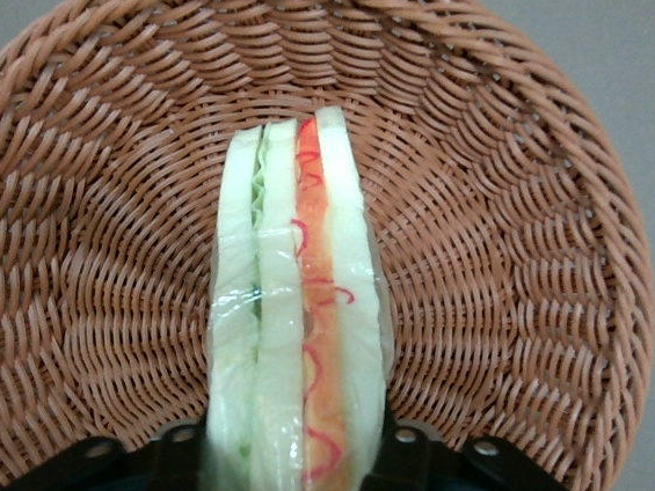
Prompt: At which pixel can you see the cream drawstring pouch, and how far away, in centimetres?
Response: no cream drawstring pouch in view

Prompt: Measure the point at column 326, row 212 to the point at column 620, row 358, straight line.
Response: ~12.5 cm

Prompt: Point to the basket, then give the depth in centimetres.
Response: column 499, row 200, 19.8 cm

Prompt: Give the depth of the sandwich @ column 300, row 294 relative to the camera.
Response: ~12.9 cm

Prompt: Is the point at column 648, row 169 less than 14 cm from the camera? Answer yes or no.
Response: no

